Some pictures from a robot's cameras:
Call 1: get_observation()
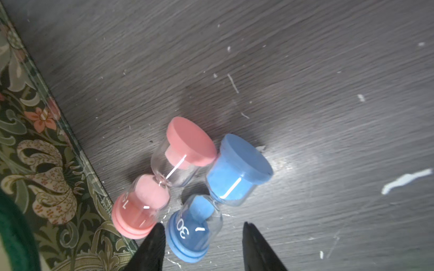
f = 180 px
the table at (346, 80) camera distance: 0.130 metres.
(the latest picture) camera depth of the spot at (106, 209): 0.200 metres.
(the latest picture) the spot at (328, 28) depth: 0.123 metres.
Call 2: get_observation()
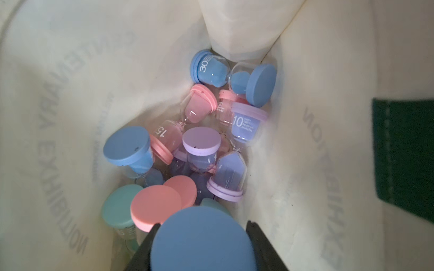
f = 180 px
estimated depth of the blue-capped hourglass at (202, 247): 0.072 metres.
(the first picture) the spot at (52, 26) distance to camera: 0.155 metres.
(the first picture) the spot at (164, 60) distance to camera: 0.147 metres.
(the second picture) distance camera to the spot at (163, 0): 0.126 metres.
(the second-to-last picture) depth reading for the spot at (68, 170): 0.176 metres.
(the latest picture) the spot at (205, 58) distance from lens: 0.205 metres.
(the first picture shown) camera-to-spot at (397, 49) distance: 0.121 metres.
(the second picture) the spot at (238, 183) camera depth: 0.200 metres.
